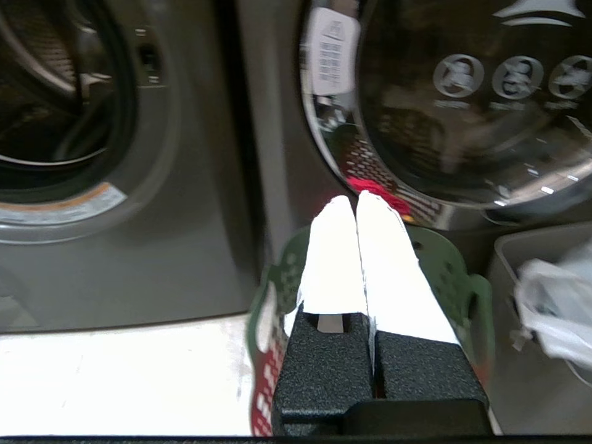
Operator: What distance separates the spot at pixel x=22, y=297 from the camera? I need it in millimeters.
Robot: 824 millimeters.
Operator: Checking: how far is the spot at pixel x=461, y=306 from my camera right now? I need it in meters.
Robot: 0.587 meters.
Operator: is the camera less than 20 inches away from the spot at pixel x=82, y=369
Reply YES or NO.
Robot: NO.
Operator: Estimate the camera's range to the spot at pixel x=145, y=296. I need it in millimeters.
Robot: 847 millimeters.
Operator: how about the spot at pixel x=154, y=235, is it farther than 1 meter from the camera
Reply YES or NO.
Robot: NO.
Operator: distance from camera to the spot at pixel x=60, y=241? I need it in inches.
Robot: 28.4 inches.
